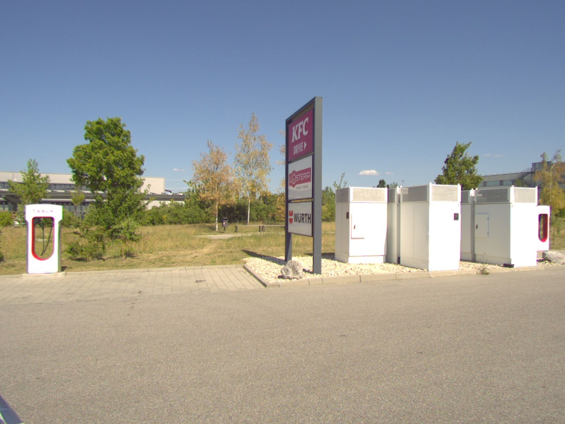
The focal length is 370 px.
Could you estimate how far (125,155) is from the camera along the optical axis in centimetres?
1512

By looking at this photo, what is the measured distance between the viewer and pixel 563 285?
8.01m

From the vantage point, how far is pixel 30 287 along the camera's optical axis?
8.23 metres

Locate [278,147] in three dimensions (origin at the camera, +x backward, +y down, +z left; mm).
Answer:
(-29764, -5133, 306)

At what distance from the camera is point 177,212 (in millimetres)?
32071

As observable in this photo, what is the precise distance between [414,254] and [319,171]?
3694 millimetres

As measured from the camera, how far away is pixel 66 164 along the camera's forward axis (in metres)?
15.3

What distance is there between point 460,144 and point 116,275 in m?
22.2

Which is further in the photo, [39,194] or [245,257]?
[39,194]

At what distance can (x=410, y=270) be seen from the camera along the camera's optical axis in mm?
9792

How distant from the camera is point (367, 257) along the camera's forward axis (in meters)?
11.0

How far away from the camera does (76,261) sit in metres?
11.6

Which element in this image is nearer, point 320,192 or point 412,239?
point 320,192

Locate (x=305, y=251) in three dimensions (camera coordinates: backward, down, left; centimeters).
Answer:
(-1470, 153, -94)

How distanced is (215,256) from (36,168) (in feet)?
80.2

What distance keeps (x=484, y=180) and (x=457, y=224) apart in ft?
51.0

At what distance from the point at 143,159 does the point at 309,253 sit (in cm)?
841

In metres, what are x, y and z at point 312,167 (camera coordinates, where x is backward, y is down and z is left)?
(-9.34, -1.09, -0.75)

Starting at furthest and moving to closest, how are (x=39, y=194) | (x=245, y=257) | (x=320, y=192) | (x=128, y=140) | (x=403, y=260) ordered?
(x=39, y=194), (x=128, y=140), (x=245, y=257), (x=403, y=260), (x=320, y=192)

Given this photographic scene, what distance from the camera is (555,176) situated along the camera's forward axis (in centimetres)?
4145

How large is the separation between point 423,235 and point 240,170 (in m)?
21.6

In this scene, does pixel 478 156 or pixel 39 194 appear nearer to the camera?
pixel 478 156

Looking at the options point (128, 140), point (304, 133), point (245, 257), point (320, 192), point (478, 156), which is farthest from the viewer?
point (478, 156)
